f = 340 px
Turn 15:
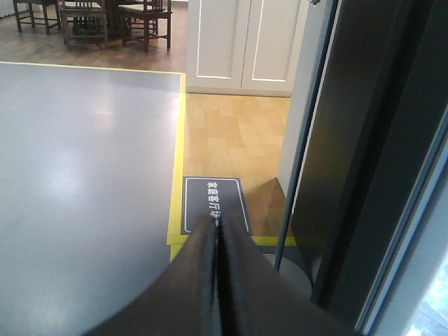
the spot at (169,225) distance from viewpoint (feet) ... 5
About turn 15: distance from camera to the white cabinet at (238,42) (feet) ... 10
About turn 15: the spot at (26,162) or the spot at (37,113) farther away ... spot at (37,113)
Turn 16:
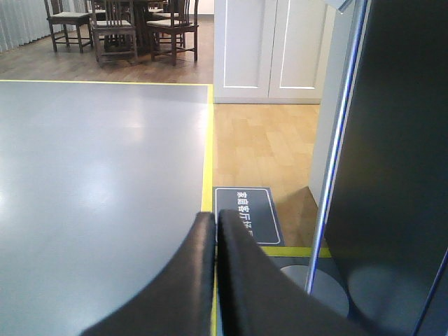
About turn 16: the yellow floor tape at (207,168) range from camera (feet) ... 7
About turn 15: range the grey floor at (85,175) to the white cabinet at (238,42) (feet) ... 6
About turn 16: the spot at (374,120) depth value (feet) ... 3
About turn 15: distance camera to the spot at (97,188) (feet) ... 6
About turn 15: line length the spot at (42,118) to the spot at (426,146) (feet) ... 8
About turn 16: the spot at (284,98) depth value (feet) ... 10
